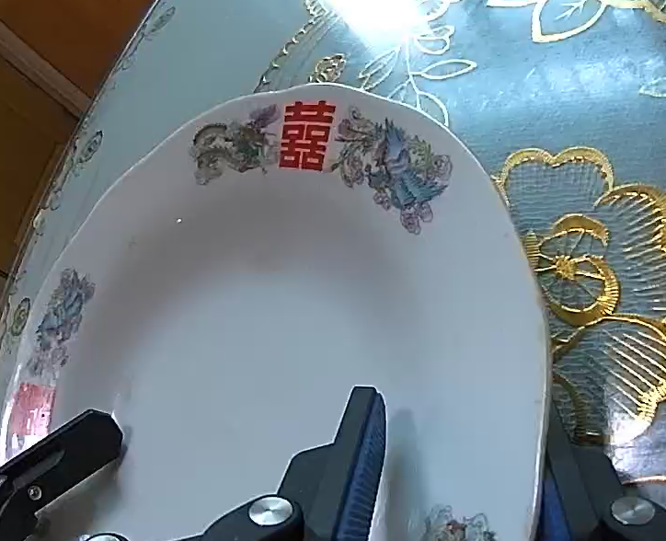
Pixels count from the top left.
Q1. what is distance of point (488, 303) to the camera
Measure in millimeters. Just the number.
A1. 107

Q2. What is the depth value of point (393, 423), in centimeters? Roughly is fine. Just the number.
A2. 12

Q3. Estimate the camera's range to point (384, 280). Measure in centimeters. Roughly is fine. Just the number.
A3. 14

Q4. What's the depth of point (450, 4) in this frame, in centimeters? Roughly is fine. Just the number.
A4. 21

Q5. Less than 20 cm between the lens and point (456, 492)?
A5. Yes

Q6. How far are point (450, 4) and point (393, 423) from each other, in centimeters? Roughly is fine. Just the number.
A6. 17

